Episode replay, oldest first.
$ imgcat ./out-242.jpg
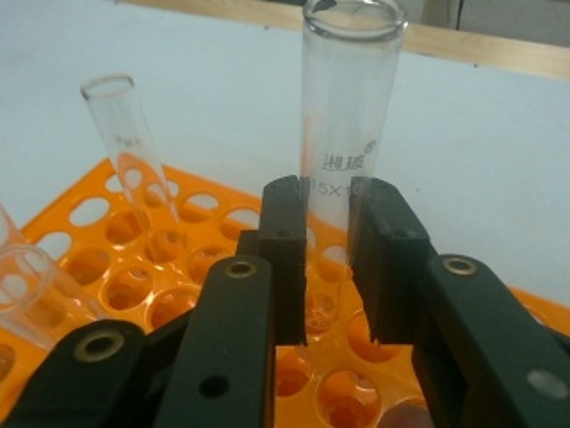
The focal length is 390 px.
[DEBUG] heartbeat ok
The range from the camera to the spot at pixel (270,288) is 0.068 m.
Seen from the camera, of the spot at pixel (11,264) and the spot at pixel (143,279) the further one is the spot at pixel (143,279).
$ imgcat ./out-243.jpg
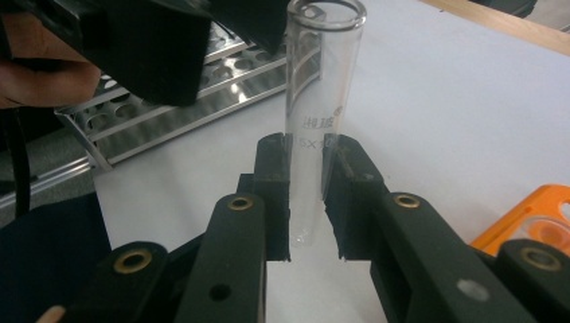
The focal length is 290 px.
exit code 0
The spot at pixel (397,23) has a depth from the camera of 0.407 m.
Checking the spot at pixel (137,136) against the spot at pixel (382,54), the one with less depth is the spot at pixel (137,136).
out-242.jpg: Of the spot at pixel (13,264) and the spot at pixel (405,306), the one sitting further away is the spot at pixel (13,264).
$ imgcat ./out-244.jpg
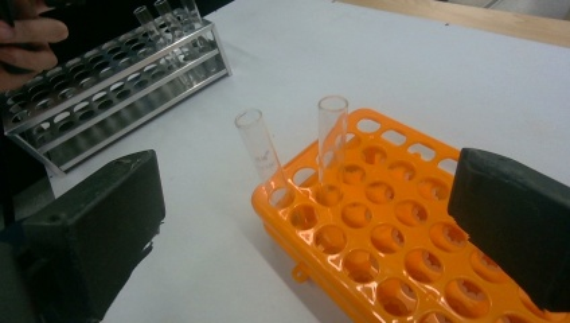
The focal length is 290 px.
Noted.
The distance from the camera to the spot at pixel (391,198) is 0.183 m.
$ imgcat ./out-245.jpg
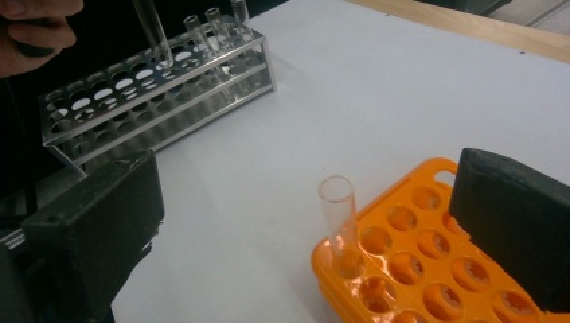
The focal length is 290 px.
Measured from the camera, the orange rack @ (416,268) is 0.162 m away.
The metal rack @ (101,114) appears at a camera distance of 0.279 m.
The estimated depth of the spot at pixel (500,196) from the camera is 0.068 m.
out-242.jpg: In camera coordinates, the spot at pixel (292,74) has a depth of 0.330 m.
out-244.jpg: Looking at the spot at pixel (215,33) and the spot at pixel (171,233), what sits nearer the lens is the spot at pixel (171,233).
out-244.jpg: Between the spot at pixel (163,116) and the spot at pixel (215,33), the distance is 0.123 m.
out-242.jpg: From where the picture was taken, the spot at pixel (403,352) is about 0.125 m away.
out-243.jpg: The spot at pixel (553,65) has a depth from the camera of 0.323 m.
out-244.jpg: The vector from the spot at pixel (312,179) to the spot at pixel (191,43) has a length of 0.260 m.
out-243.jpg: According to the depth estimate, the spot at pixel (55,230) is 0.278 m from the camera.
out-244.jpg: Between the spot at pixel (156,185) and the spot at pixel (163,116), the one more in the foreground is the spot at pixel (156,185).
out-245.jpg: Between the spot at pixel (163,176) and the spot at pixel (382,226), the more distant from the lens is the spot at pixel (163,176).
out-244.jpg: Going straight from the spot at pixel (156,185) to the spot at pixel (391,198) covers 0.145 m.
